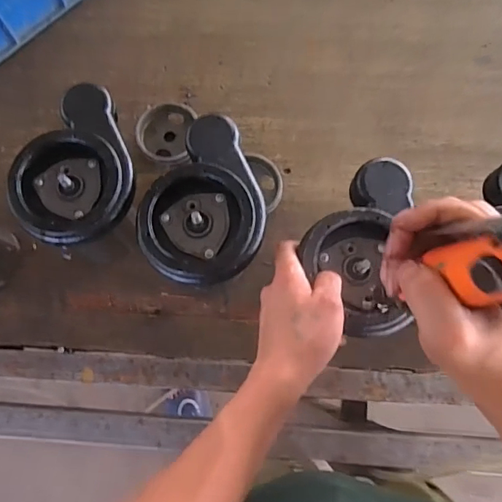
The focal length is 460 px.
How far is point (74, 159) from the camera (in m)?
0.448
